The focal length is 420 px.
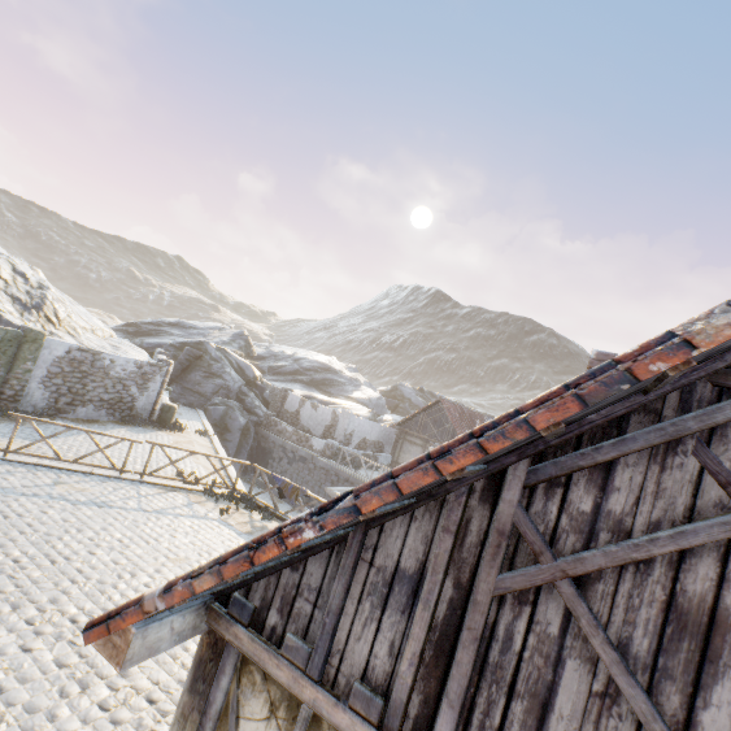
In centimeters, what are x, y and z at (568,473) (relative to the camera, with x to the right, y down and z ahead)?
(106, 56, 219)

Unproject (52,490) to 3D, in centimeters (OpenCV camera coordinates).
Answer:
(-796, 317, 1068)

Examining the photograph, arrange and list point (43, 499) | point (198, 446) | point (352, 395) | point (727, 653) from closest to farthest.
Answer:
1. point (727, 653)
2. point (43, 499)
3. point (198, 446)
4. point (352, 395)

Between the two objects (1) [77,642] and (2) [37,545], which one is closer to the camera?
(1) [77,642]

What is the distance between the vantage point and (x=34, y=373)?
51.5ft

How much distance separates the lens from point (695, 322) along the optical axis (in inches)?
61.3

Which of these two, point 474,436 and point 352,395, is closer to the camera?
point 474,436

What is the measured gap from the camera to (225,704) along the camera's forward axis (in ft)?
10.1

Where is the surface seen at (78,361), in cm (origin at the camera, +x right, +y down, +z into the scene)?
(-1172, -16, 1695)

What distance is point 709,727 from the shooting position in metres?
1.82

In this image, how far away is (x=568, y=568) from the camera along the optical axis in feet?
6.91

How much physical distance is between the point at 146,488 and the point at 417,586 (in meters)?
12.6

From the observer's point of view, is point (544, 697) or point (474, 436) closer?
point (474, 436)

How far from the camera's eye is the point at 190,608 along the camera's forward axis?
2769 mm

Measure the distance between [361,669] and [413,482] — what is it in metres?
1.39

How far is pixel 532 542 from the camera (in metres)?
2.20

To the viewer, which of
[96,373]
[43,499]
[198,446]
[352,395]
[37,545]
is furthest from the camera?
[352,395]

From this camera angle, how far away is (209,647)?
10.5 feet

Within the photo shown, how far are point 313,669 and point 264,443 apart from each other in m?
27.7

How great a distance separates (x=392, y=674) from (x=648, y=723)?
1.22m

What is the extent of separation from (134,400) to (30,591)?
13753 mm

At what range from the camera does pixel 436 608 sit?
7.75 feet

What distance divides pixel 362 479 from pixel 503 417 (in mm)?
22895
